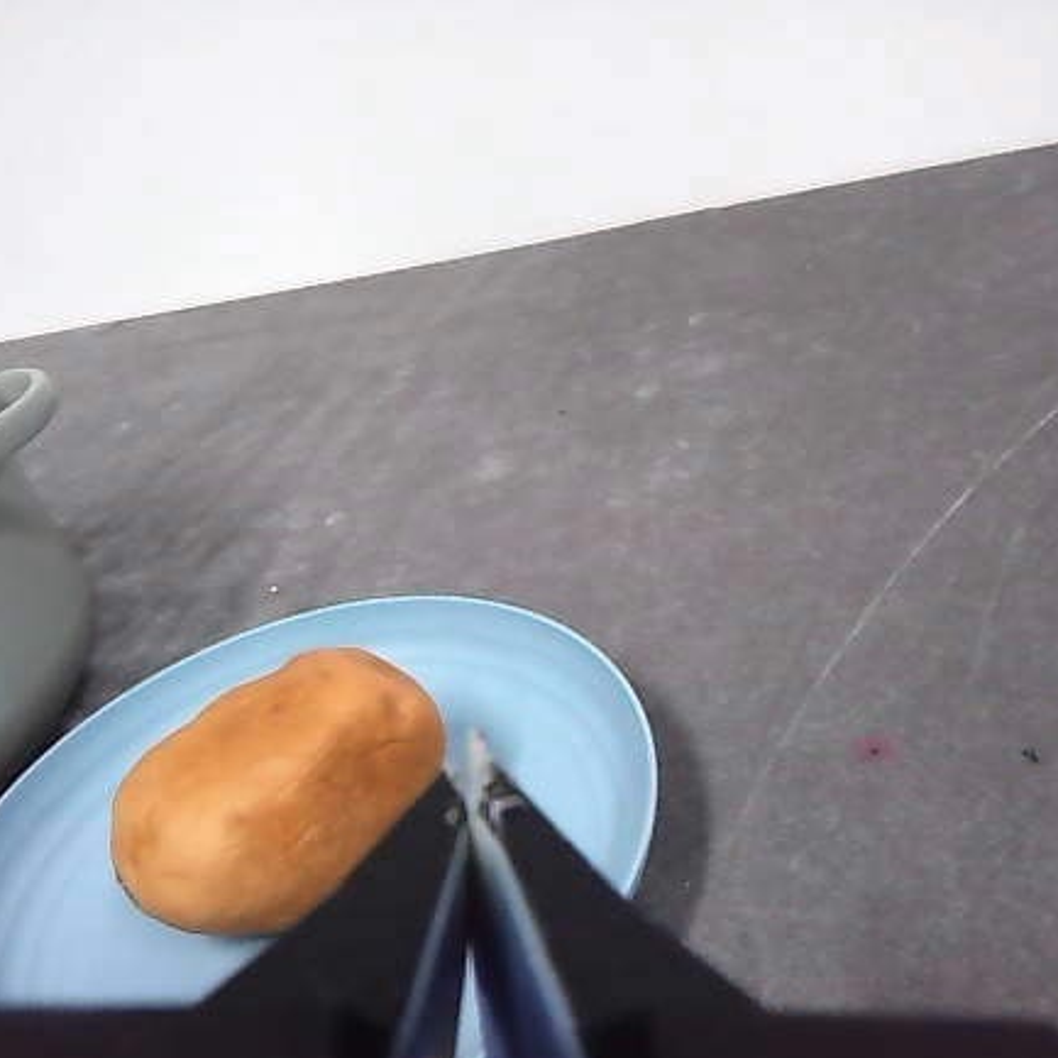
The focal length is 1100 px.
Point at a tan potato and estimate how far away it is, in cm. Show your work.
Position in the image: (255, 807)
Endpoints: (141, 908), (406, 676)
Apparent size = sqrt((406 - 141)^2 + (908 - 676)^2) = 352 px
Real size ≈ 8.7 cm
Distance from the camera = focal length * real size / apparent size = 1100 * 8.7 / 352 = 27.2 cm
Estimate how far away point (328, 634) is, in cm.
37.8
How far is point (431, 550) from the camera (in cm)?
45.1
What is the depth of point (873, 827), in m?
0.275
